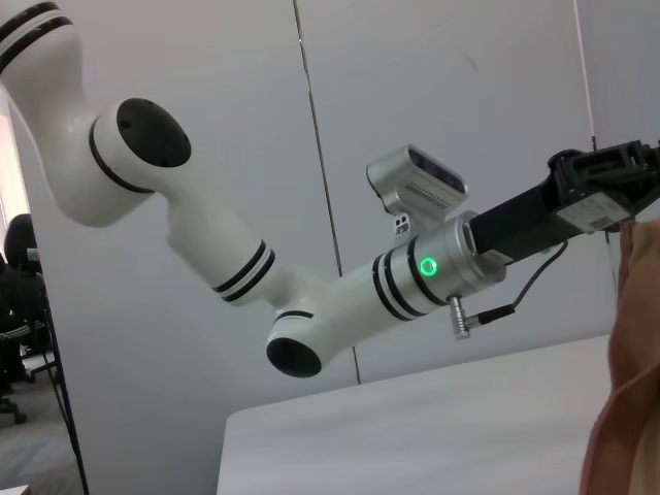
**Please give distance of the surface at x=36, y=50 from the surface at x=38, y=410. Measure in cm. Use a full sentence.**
The real-world distance between the surface at x=36, y=50 and the surface at x=38, y=410 is approximately 367.0cm.

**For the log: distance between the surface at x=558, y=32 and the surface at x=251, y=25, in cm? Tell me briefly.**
Straight-line distance, the surface at x=558, y=32 to the surface at x=251, y=25: 44.7cm.

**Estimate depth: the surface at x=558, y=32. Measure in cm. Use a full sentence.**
Looking through the camera, the surface at x=558, y=32 is about 92.4cm away.

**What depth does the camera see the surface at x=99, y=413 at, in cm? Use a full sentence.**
The distance between the lens and the surface at x=99, y=413 is 84.4cm.

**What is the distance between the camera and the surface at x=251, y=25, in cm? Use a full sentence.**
The estimated depth of the surface at x=251, y=25 from the camera is 86.0cm.

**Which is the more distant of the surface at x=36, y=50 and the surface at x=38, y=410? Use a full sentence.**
Out of the surface at x=36, y=50 and the surface at x=38, y=410, the one further from the camera is the surface at x=38, y=410.

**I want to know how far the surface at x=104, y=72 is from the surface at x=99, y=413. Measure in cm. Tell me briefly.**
Straight-line distance, the surface at x=104, y=72 to the surface at x=99, y=413: 45.3cm.

